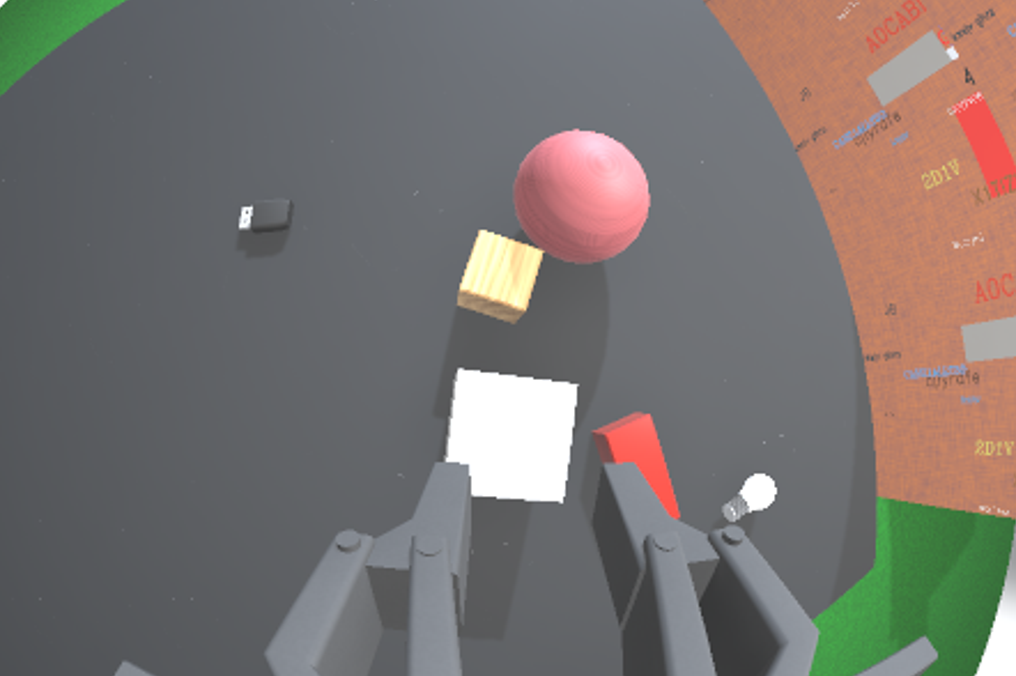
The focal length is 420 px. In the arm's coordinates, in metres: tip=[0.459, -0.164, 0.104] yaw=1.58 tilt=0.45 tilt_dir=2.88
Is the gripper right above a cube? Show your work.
Cube: at (511, 433)
Where the gripper would land: (496, 457)
Offset right in the image ≈ 0.006 m
Offset up in the image ≈ 0.010 m
Image right, in the arm's axes = (cos(yaw), sin(yaw)) = (cos(1.58), sin(1.58)) = (-0.009, 1.000)
Image up, in the arm's axes = (-sin(yaw), cos(yaw)) = (-1.000, -0.009)
Move = offset right × image right + offset up × image up = 0.006 × (-0.009, 1.000) + 0.010 × (-1.000, -0.009) = (-0.010, 0.006) m
New position = tip + move = (0.459, -0.164) + (-0.010, 0.006) = (0.449, -0.158) m
Length of the move = √((-0.010)² + 0.006²) = 0.012 m
Lined up (within 0.02 m)? 0.012 < 0.02, so yes
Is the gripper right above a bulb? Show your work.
Bulb: at (750, 497)
Where the gripper would land: (496, 457)
Offset right in the image ≈ 0.173 m
Offset up in the image ≈ -0.039 m
Image right, in the arm's axes = (cos(yaw), sin(yaw)) = (cos(1.58), sin(1.58)) = (-0.009, 1.000)
Image up, in the arm's axes = (-sin(yaw), cos(yaw)) = (-1.000, -0.009)
Move = offset right × image right + offset up × image up = 0.173 × (-0.009, 1.000) + (-0.039) × (-1.000, -0.009) = (0.037, 0.173) m
New position = tip + move = (0.459, -0.164) + (0.037, 0.173) = (0.496, 0.009) m
Length of the move = √(0.037² + 0.173²) = 0.177 m
Lined up (within 0.02 m)? 0.177 ≥ 0.02, so no
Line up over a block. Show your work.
Block: at (637, 449)
Where the gripper would land: (496, 457)
Offset right in the image ≈ 0.082 m
Offset up in the image ≈ -0.002 m
Image right, in the arm's axes = (cos(yaw), sin(yaw)) = (cos(1.58), sin(1.58)) = (-0.009, 1.000)
Image up, in the arm's axes = (-sin(yaw), cos(yaw)) = (-1.000, -0.009)
Move = offset right × image right + offset up × image up = 0.082 × (-0.009, 1.000) + (-0.002) × (-1.000, -0.009) = (0.001, 0.082) m
New position = tip + move = (0.459, -0.164) + (0.001, 0.082) = (0.460, -0.082) m
Length of the move = √(0.001² + 0.082²) = 0.082 m
Already lined up (within 0.02 m)? 0.082 ≥ 0.02, so no
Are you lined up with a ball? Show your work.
Ball: at (580, 196)
Where the gripper would land: (496, 457)
Offset right in the image ≈ 0.034 m
Offset up in the image ≈ 0.116 m
Image right, in the arm's axes = (cos(yaw), sin(yaw)) = (cos(1.58), sin(1.58)) = (-0.009, 1.000)
Image up, in the arm's axes = (-sin(yaw), cos(yaw)) = (-1.000, -0.009)
Move = offset right × image right + offset up × image up = 0.034 × (-0.009, 1.000) + 0.116 × (-1.000, -0.009) = (-0.116, 0.033) m
New position = tip + move = (0.459, -0.164) + (-0.116, 0.033) = (0.343, -0.131) m
Length of the move = √((-0.116)² + 0.033²) = 0.121 m
Lined up (within 0.02 m)? 0.121 ≥ 0.02, so no
